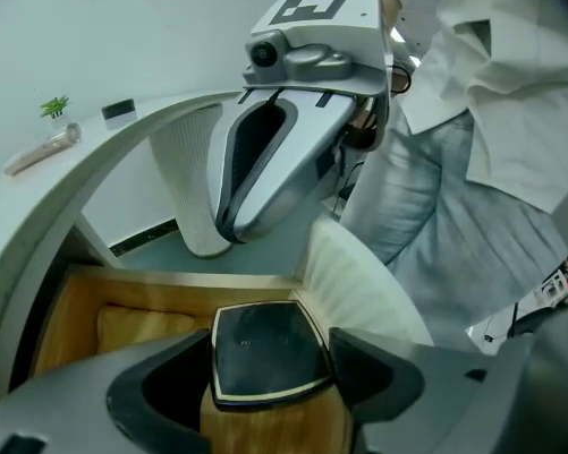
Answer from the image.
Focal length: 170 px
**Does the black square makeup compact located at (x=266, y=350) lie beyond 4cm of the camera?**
Yep.

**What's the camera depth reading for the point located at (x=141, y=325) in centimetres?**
About 15.2cm from the camera.

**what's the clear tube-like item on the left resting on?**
a curved white countertop

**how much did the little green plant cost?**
can't tell from the photo

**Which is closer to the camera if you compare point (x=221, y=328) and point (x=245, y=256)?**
Point (x=221, y=328) is nearer the lens.

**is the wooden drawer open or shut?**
The drawer is open.

